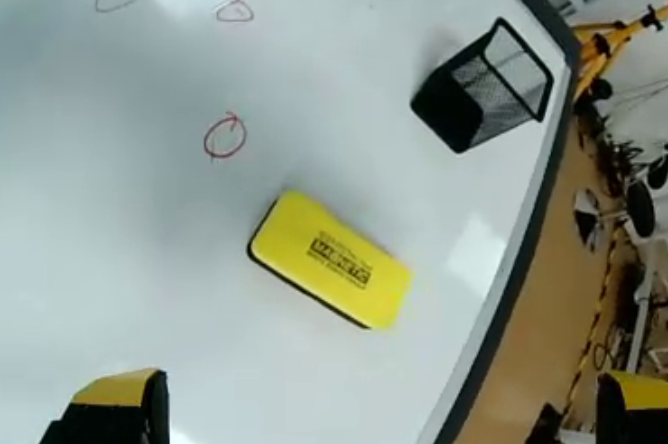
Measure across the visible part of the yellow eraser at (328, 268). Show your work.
Actual span ≈ 5.0 cm
Edge pixels: (312, 294), (354, 231)
Apparent span = √((354 - 312)² + (294 - 231)²) = 76 px
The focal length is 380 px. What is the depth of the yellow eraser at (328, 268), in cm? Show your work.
Depth = focal length × actual span / apparent span = 380 × 5.0 / 76 = 25.0 cm
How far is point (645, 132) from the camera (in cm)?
215.1
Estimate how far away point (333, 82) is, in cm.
30.3
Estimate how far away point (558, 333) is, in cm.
162.4
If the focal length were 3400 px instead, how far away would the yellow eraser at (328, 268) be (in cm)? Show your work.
Depth = focal length × actual span / apparent span = 3400 × 5.0 / 76 = 223.7 cm
